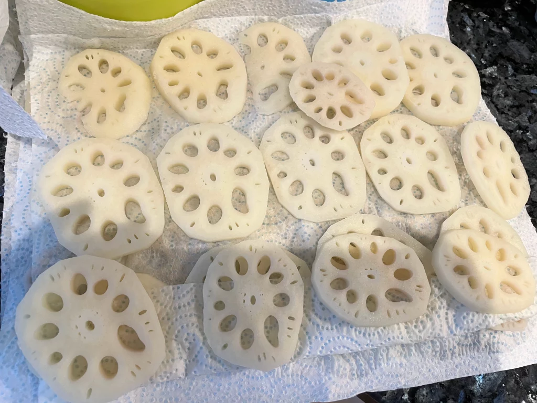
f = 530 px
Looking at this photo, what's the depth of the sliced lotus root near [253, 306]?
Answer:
The z-distance from the camera to the sliced lotus root near [253, 306] is 28.1 centimetres.
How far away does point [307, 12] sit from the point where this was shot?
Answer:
Point [307, 12] sits 37.3 centimetres from the camera.
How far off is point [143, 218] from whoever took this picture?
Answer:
The scene depth at point [143, 218] is 30.3 centimetres.
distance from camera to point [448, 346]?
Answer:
Point [448, 346] lies at roughly 30.8 centimetres from the camera.
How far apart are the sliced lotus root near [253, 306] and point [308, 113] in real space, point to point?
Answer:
Taking depth into account, the sliced lotus root near [253, 306] and point [308, 113] are 12.4 centimetres apart.
